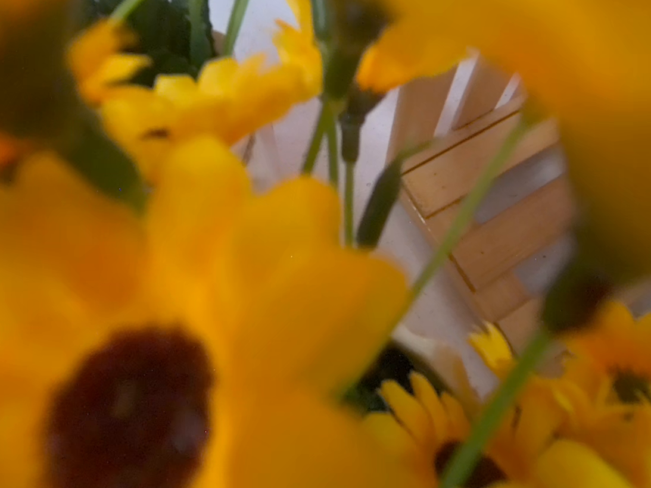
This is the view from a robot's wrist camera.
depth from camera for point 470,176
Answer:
Somewhere near 17.1cm.
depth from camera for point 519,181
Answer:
Somewhere near 17.3cm.
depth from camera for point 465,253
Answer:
Somewhere near 16.3cm.
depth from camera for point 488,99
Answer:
Somewhere near 16.7cm.
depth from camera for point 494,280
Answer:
Somewhere near 16.0cm.
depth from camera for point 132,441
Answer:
Somewhere near 6.4cm.
